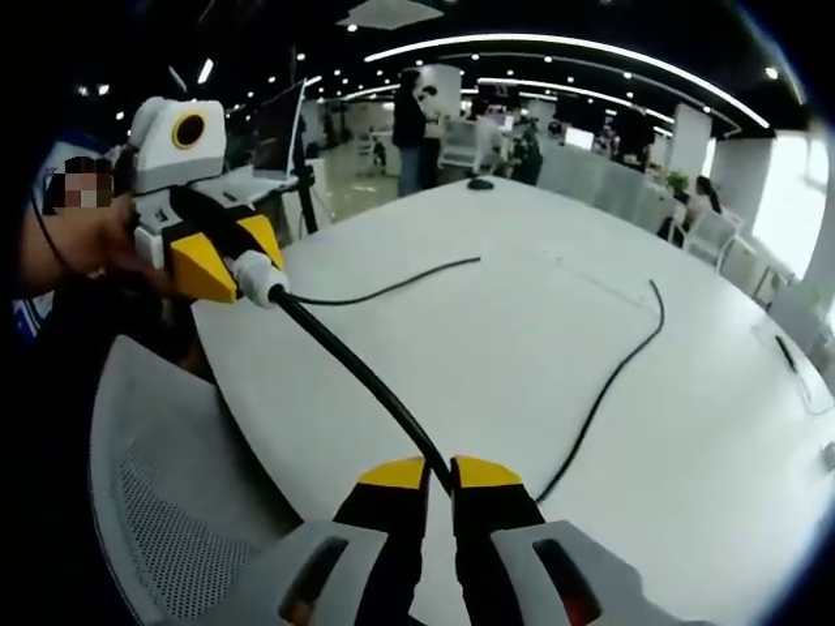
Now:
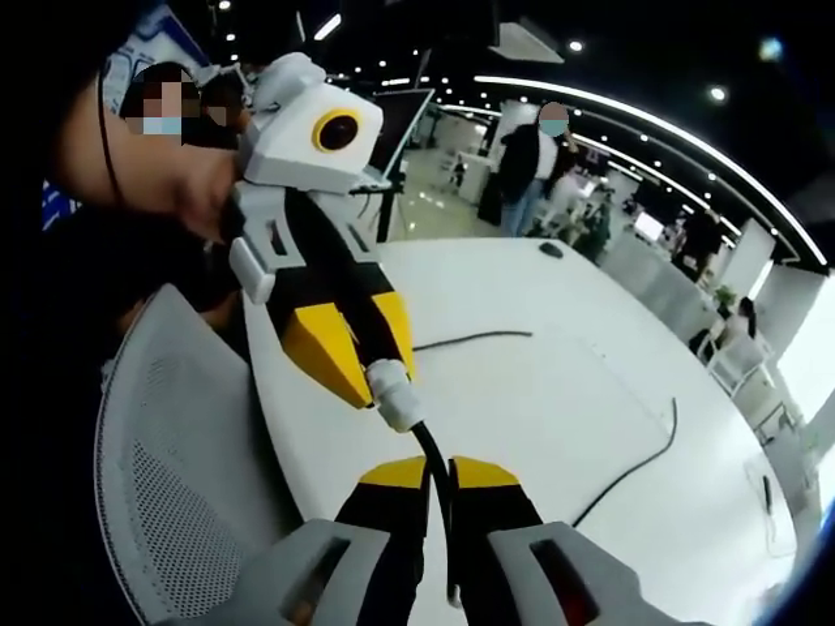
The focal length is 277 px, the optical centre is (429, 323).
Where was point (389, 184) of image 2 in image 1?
[296, 179]
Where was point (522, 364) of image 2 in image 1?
[474, 290]
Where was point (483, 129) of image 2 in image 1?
[390, 104]
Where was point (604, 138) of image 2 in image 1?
[510, 73]
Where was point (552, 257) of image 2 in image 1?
[483, 190]
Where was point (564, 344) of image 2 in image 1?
[514, 260]
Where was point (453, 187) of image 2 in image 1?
[379, 168]
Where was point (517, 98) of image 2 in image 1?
[412, 64]
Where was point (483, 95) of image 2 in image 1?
[379, 73]
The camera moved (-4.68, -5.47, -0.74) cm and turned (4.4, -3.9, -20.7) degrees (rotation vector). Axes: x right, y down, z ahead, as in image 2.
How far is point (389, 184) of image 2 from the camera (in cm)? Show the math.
In image 1: (296, 179)
Lens distortion: too large to triangulate
Depth by eye ≈ 55.2 cm
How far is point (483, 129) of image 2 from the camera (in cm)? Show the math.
In image 1: (390, 104)
Lens distortion: too large to triangulate
Depth by eye ≈ 439.5 cm
